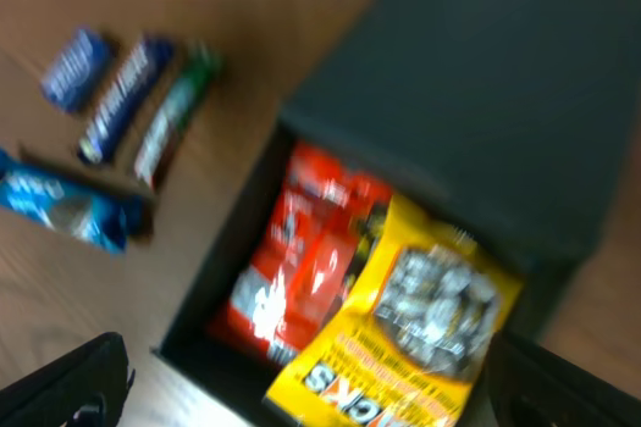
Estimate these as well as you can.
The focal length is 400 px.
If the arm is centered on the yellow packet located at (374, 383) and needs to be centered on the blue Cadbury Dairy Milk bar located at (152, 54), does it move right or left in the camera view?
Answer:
left
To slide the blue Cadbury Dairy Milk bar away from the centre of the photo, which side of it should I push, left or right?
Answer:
right
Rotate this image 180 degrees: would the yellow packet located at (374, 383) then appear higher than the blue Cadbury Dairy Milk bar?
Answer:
yes
